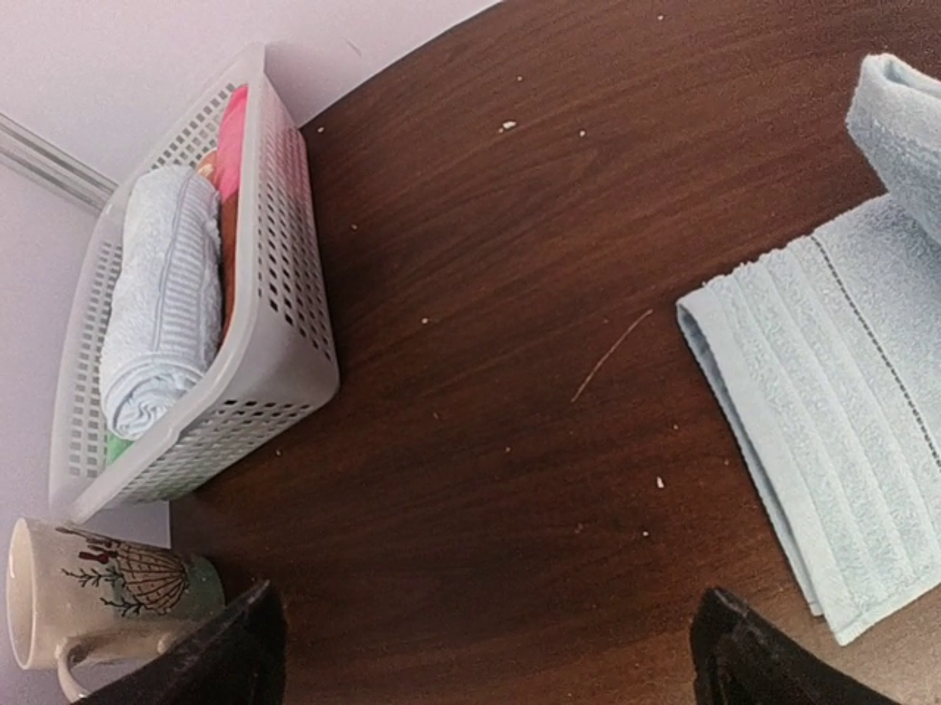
To be level with the basket at (272, 373), the gripper must still advance 13.4 centimetres.
The lateral shift required before the jaws line up with the towel at (162, 338) is 15.4 centimetres left.
In gripper coordinates, the vertical delta from the gripper's pointing axis to the towel at (162, 338) is 1.7 centimetres up.
To grasp the basket at (272, 373), the jaws have to slide left.
